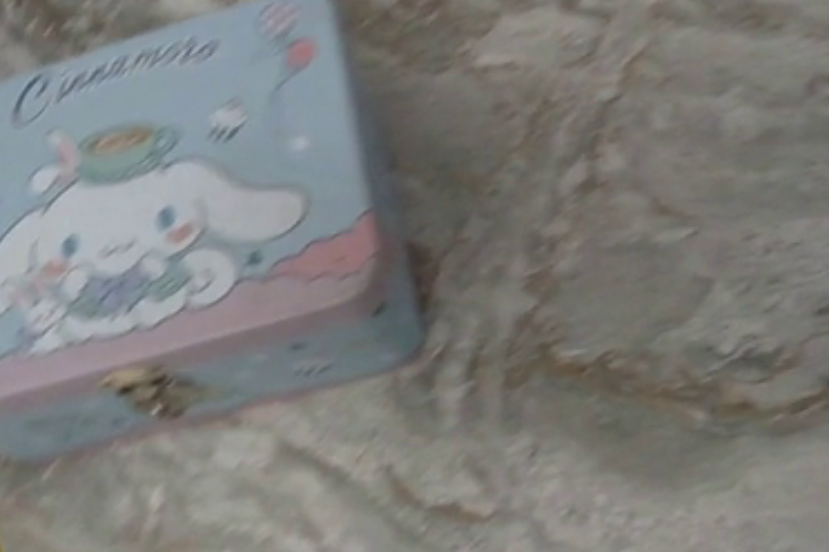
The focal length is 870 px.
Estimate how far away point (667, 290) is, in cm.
31.3
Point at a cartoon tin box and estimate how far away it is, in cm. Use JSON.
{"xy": [145, 237], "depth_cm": 28.2}
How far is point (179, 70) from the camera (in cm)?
31.3
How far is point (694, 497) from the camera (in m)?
0.278
